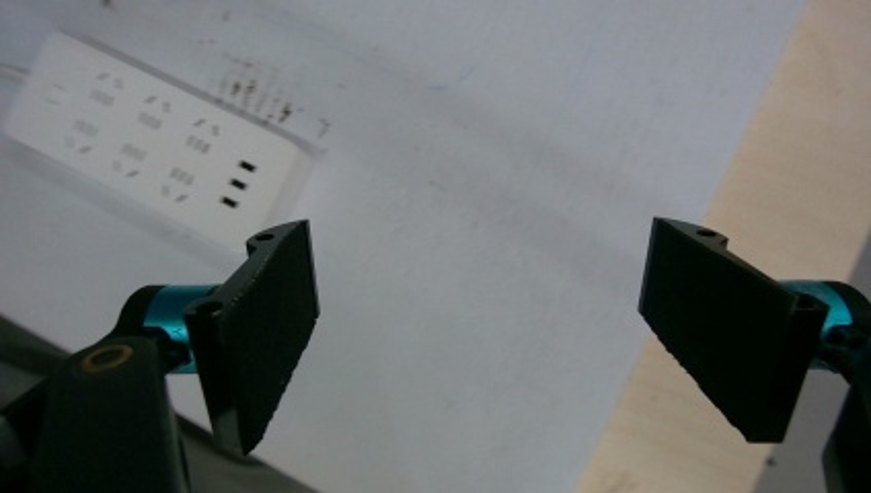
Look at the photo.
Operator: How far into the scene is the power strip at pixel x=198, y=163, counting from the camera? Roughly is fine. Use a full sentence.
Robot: Looking through the camera, the power strip at pixel x=198, y=163 is about 32 centimetres away.
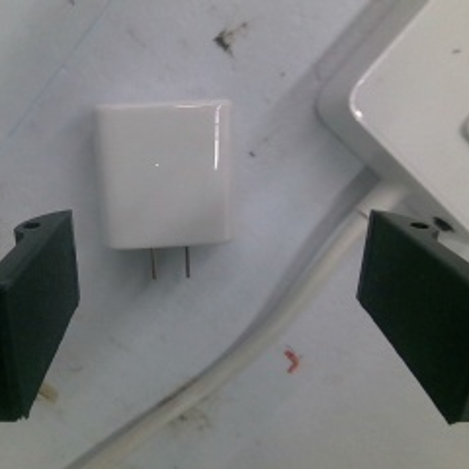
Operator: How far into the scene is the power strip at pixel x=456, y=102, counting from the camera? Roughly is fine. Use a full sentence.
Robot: Looking through the camera, the power strip at pixel x=456, y=102 is about 14 centimetres away.
